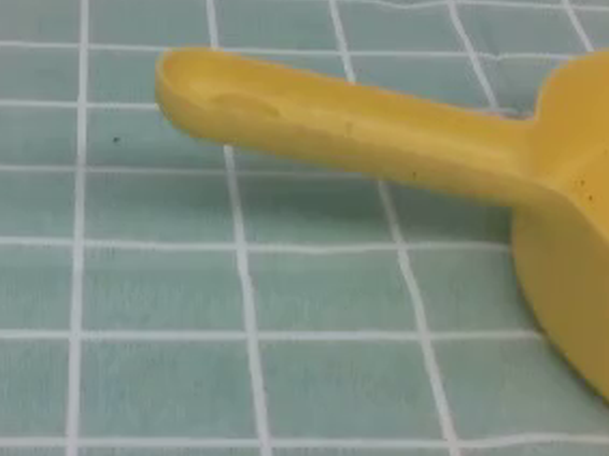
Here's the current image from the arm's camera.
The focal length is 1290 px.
- How long is the handle from one end to the other?
(a) 10 centimeters
(b) 18 centimeters
(c) 6 centimeters
(d) 31 centimeters
- a
